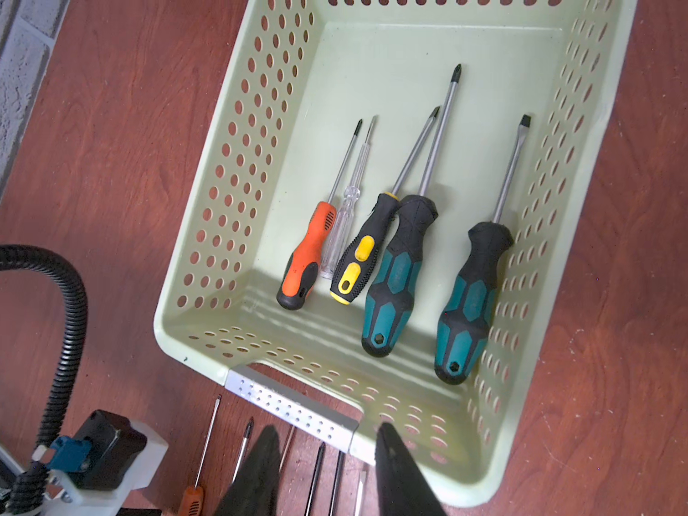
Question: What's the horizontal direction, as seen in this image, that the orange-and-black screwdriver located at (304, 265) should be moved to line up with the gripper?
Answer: right

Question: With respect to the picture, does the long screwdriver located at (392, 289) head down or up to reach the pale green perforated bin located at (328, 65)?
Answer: up

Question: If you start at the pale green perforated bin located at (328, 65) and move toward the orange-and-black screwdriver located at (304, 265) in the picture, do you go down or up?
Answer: down

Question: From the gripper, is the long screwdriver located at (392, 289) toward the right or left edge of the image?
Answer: right

